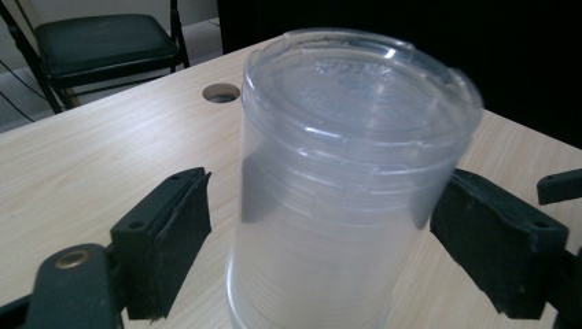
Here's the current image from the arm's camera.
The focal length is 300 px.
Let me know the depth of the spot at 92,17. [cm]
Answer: 107.2 cm.
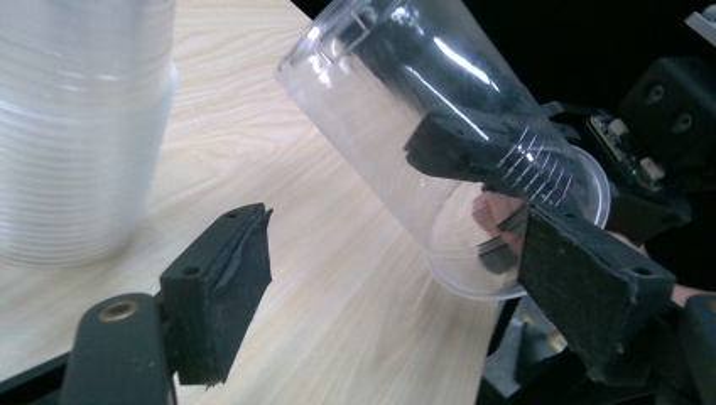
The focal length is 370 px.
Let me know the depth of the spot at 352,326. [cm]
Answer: 23.3 cm.
